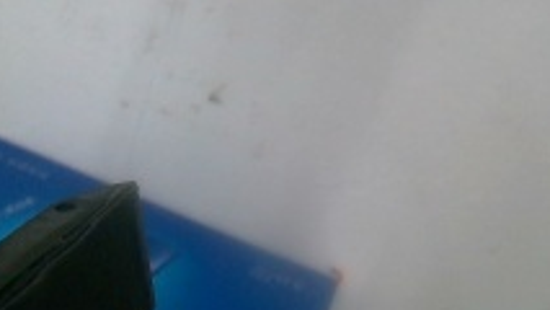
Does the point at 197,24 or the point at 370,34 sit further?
the point at 197,24

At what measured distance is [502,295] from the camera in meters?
0.34

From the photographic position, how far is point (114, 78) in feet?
1.20

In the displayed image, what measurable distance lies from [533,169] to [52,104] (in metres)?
0.30

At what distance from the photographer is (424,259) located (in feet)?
1.13

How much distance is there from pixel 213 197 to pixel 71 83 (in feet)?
0.36

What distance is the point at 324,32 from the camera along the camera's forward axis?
330 millimetres

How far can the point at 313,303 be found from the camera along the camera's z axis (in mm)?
323

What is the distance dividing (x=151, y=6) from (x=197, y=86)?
0.05 meters

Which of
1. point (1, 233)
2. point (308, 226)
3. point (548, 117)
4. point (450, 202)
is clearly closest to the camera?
point (1, 233)

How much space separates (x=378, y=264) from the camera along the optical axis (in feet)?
1.16

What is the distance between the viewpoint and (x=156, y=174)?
0.37 m

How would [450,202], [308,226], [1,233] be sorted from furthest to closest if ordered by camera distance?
[308,226] → [450,202] → [1,233]

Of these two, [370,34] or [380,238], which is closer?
[370,34]

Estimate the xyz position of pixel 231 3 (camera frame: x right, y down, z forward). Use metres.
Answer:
(-0.024, -0.088, 0.339)

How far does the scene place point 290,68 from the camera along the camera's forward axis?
339mm

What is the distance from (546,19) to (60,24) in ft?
0.94

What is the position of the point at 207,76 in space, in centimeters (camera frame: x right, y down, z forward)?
(-3.8, -4.7, 35.2)

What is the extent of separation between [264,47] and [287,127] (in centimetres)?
4.9

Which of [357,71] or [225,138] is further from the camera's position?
[225,138]

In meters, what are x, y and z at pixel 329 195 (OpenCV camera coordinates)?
(0.035, 0.025, 0.350)

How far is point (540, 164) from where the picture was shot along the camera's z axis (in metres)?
0.32

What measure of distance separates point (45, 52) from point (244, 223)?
159mm
